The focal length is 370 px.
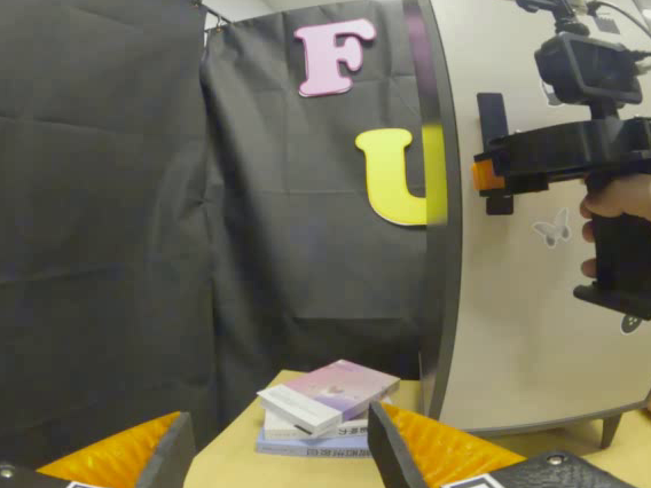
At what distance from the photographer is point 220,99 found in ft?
3.722

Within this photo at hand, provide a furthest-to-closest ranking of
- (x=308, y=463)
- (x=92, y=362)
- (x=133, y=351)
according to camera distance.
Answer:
1. (x=133, y=351)
2. (x=92, y=362)
3. (x=308, y=463)

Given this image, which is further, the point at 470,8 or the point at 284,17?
the point at 284,17

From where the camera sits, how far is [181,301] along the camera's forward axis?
1018 mm

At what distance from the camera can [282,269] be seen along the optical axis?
1.090 meters

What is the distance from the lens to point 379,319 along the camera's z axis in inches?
40.42

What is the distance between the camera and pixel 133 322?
871 mm

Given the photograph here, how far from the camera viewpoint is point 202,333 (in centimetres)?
107.7

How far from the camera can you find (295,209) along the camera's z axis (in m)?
1.093

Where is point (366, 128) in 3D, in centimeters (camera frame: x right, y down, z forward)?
(13.4, -40.1, 108.0)

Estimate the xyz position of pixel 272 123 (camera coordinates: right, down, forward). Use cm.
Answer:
(-16.8, -45.0, 113.1)

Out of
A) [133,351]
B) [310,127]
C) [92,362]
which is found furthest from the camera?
[310,127]

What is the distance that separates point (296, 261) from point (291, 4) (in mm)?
3190

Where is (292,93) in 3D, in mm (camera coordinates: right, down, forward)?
(-97, -573, 1130)

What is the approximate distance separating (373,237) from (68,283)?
2.694 feet

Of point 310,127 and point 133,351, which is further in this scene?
point 310,127

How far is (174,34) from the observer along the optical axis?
3.340ft

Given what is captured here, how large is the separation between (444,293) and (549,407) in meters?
0.280

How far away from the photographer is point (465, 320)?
1.365 ft

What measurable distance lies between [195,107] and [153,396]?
3.562 ft

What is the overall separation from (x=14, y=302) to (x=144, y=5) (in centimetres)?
111.3

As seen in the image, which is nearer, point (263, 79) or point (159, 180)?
point (159, 180)

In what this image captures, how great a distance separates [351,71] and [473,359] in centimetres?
106.1
